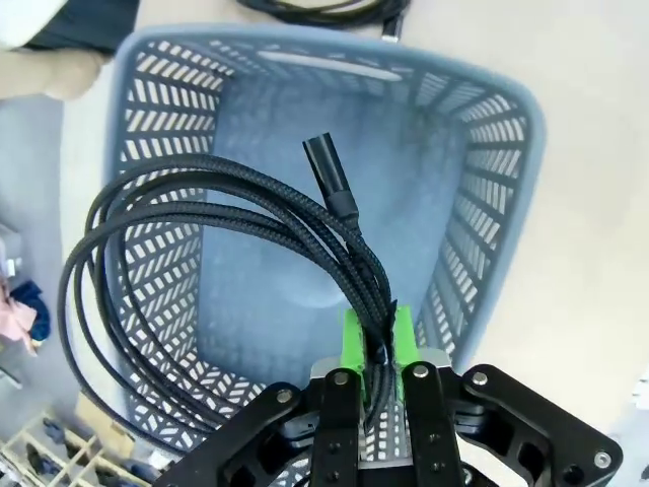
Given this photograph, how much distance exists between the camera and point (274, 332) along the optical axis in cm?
33.6

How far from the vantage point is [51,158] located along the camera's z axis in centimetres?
144.1

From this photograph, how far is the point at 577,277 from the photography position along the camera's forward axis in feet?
0.890

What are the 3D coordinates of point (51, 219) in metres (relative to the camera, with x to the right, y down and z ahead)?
(-1.446, -0.156, 1.553)

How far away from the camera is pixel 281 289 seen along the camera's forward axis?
0.321 metres

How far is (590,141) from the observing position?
23.7 centimetres

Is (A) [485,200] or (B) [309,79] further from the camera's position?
(B) [309,79]

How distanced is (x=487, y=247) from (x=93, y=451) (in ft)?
10.171

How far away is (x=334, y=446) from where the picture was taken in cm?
8.3

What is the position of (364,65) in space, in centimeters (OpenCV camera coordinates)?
(2.0, -9.4, 17.1)

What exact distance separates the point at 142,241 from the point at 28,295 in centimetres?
229.5

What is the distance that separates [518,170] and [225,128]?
22.7 cm

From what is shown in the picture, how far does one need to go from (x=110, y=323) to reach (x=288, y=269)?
16.8 cm

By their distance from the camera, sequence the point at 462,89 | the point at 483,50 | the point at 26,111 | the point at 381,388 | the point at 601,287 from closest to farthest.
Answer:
the point at 381,388 < the point at 462,89 < the point at 483,50 < the point at 601,287 < the point at 26,111

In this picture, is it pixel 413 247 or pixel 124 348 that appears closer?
pixel 124 348

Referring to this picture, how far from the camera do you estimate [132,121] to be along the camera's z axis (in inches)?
7.45

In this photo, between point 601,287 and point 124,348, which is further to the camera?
point 601,287

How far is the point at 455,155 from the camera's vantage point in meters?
0.260

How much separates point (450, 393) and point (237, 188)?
10.0 cm

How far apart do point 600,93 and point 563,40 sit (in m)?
0.054

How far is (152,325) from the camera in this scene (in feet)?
0.891

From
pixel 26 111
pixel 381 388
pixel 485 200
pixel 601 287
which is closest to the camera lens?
pixel 381 388

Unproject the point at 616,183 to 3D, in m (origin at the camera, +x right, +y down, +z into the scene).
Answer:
(0.248, -0.057, 0.241)
